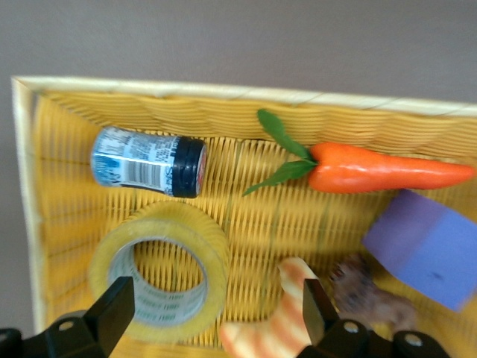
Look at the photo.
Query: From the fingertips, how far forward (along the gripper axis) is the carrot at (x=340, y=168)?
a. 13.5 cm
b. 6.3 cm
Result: b.
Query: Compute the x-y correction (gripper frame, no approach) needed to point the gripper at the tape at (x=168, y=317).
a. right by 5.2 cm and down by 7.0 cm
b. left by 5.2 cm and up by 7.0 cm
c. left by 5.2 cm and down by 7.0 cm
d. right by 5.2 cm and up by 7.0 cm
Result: c.
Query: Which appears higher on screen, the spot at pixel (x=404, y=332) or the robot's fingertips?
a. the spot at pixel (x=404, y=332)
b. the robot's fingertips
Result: b.
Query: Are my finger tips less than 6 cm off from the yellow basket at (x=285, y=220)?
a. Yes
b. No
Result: b.
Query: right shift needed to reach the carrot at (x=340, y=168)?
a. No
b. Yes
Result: b.
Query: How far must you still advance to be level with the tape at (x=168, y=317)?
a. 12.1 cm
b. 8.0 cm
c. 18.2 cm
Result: b.
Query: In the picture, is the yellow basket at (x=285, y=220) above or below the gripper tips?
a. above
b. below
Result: a.
